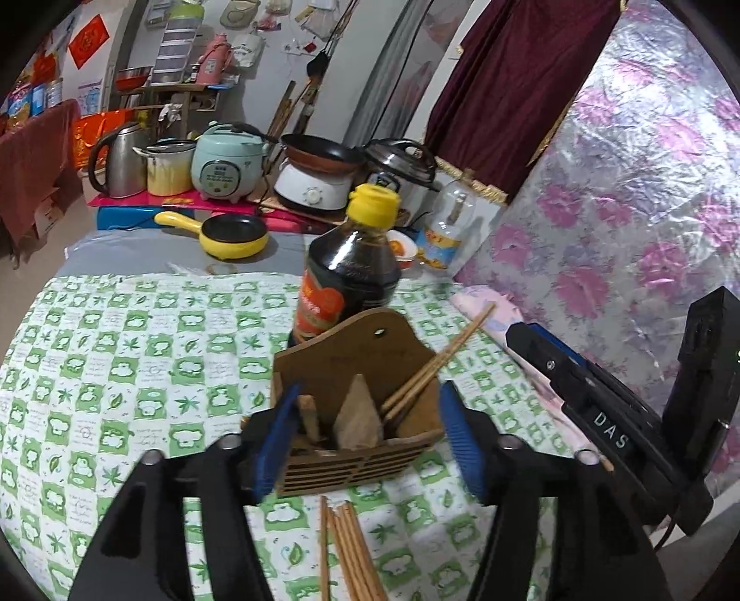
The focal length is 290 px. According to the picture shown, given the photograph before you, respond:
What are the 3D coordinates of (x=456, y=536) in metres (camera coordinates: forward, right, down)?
(0.248, 0.099, 0.258)

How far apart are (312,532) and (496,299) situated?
584 mm

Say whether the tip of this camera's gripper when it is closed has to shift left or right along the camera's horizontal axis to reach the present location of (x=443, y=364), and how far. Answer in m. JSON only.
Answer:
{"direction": "right", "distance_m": 0.063}

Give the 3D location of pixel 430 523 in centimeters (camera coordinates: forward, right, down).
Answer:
(25.6, 6.8, 23.8)

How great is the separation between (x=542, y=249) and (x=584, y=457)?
24.09 inches

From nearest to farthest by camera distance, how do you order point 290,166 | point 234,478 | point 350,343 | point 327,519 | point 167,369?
1. point 234,478
2. point 350,343
3. point 327,519
4. point 167,369
5. point 290,166

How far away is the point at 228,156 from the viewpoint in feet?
1.895

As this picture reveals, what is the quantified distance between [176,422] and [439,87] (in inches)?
50.81

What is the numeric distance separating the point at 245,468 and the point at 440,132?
1.053 m

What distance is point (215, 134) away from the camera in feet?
1.868

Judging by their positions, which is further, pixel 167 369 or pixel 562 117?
pixel 562 117

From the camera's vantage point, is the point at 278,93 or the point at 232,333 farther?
the point at 278,93

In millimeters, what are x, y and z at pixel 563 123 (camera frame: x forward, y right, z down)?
(422, 436, -437)

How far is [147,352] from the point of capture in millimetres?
292

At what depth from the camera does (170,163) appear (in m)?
0.553

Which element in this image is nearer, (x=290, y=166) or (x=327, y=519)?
(x=327, y=519)

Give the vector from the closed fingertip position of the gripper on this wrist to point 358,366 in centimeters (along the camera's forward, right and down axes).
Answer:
(9.3, -1.0, 0.6)

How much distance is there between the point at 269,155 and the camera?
2.311 ft

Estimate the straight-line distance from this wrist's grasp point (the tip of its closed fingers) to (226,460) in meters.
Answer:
0.075

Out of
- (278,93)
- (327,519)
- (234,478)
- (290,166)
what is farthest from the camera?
(278,93)

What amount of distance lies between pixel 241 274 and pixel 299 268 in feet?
0.409

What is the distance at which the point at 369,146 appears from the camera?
795mm

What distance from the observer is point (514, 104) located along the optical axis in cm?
54.5

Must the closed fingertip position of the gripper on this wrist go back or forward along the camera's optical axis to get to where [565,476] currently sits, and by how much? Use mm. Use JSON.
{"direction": "back", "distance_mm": 67}

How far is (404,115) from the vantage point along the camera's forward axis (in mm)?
1704

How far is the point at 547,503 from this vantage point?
301 millimetres

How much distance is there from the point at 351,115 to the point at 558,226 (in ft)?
6.103
